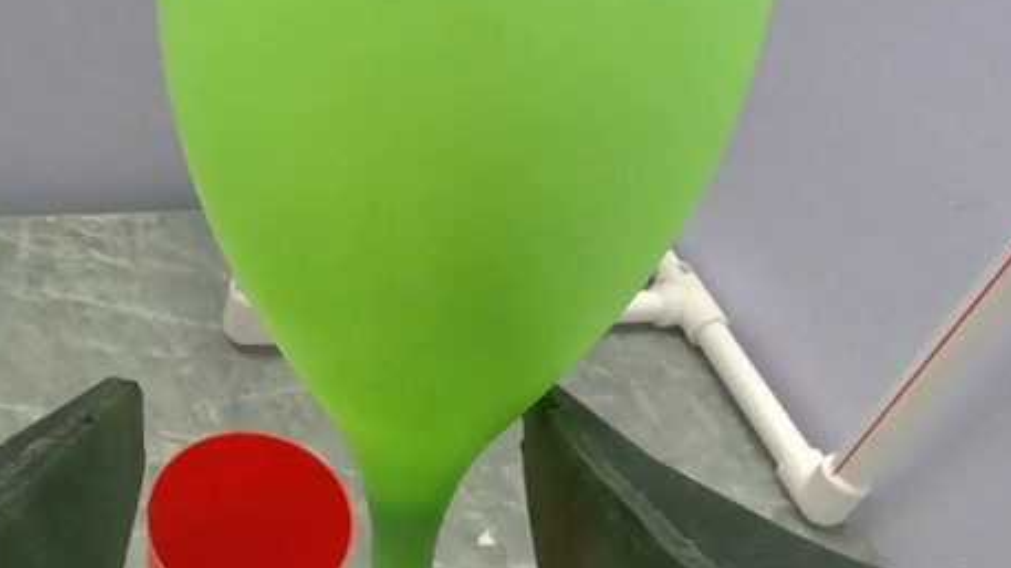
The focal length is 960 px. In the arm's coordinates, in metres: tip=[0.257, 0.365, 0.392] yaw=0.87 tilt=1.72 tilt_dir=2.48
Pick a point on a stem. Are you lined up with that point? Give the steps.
Stem: pixel (403, 522)
Going straight down, the gripper lands at: (327, 405)
Offset right in the picture ≈ 0.011 m
Offset up in the picture ≈ -0.021 m
Picture right, in the arm's axes = (cos(yaw), sin(yaw)) = (cos(0.87), sin(0.87)) = (0.645, 0.764)
Picture up, in the arm's axes = (-sin(yaw), cos(yaw)) = (-0.764, 0.645)
Move = offset right * picture right + offset up * picture up = 0.011 * (0.645, 0.764) + (-0.021) * (-0.764, 0.645) = (0.023, -0.005) m
Goal = tip + move = (0.257, 0.365) + (0.023, -0.005) = (0.280, 0.360) m
Distance to move = sqrt(0.023^2 + (-0.005)^2) = 0.024 m
Lined up (within 0.02 m)? 0.024 >= 0.02, so no
